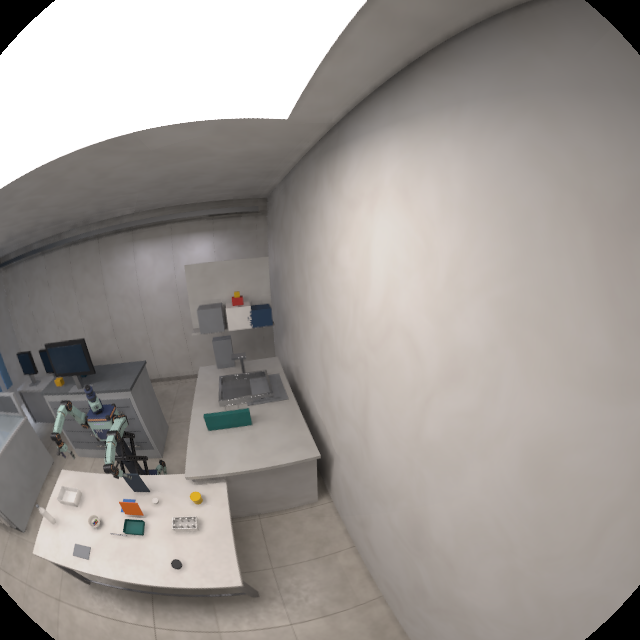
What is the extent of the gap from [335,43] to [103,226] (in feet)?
15.42

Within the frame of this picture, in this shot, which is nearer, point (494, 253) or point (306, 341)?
point (494, 253)

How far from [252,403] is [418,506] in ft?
6.61

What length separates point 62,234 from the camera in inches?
105.54

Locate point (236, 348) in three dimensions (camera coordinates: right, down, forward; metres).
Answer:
(-1.600, 0.546, 4.600)

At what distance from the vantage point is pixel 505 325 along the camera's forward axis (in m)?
0.49

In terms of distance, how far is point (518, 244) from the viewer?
0.42 meters

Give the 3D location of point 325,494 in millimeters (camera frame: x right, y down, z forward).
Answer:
(60, 1905, 2277)

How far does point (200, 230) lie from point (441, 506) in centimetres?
451.0

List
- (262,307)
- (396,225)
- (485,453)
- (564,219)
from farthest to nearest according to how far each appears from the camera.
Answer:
(262,307), (396,225), (485,453), (564,219)

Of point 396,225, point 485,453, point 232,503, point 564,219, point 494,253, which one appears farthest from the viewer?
point 232,503

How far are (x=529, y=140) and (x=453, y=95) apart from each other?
0.967ft

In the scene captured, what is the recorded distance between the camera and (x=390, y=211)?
874mm

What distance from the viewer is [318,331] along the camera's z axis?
194.6cm

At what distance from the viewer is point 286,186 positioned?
8.050 feet

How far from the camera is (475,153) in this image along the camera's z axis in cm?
45.9

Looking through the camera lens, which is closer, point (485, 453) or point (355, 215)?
point (485, 453)

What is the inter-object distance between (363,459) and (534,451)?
3.778 ft

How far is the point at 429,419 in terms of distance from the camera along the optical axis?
79.1cm

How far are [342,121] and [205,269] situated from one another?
7.646ft

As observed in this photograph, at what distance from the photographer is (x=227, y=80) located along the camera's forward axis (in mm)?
592

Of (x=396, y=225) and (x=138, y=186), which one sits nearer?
(x=396, y=225)

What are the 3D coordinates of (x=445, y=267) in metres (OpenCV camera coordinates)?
(0.370, -0.155, 0.665)
